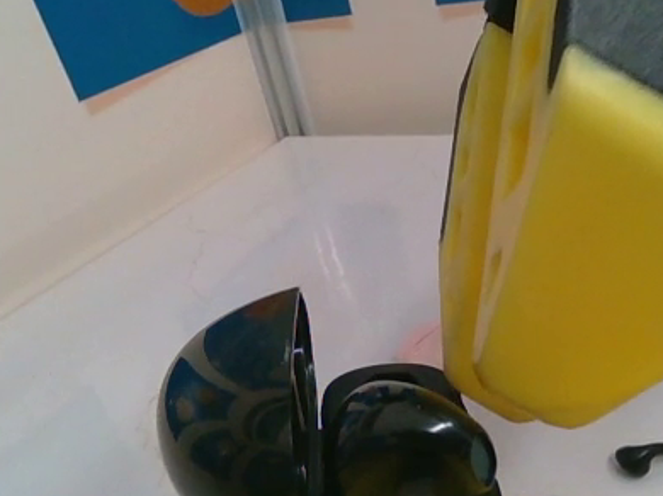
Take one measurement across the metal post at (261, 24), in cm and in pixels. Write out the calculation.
True size ~ 5.2 cm
Edges: (244, 30), (284, 17)
Size in pixels = sqrt((284 - 244)**2 + (30 - 17)**2) = 42 px
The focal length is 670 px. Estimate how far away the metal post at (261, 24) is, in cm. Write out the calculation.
Depth = focal length * true size / size in pixels = 670 * 5.2 / 42 = 83.0 cm
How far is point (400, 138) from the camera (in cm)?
76.3
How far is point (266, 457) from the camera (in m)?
0.065
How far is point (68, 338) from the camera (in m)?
0.509
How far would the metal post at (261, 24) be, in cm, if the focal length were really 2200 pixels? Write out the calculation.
Depth = focal length * true size / size in pixels = 2200 * 5.2 / 42 = 272.4 cm
